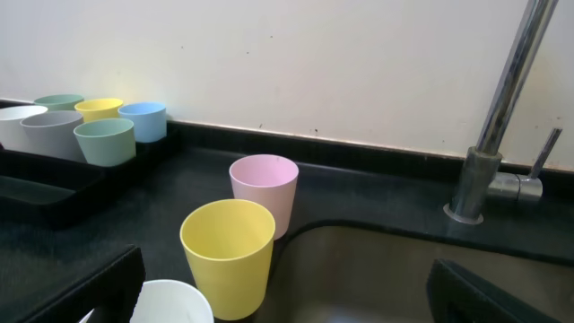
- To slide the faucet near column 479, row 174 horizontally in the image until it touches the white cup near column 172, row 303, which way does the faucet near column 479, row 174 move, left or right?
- Left
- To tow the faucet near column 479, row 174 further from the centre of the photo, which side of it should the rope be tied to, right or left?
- Right
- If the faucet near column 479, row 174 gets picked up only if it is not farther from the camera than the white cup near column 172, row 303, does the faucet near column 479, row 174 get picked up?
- No
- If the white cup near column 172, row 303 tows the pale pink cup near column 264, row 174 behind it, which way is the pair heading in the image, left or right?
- Left
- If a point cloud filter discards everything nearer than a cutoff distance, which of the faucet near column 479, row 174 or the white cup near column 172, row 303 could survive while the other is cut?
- The faucet
